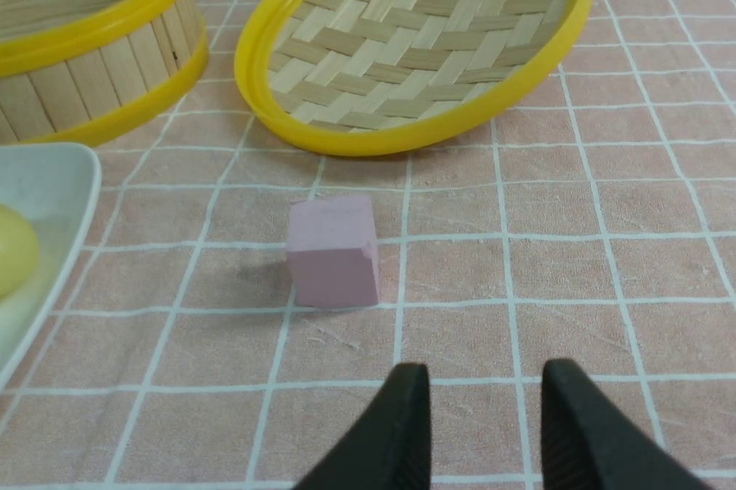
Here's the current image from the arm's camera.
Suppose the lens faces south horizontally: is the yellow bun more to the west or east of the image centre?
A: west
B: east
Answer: B
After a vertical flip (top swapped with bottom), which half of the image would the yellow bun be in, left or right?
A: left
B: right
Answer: A
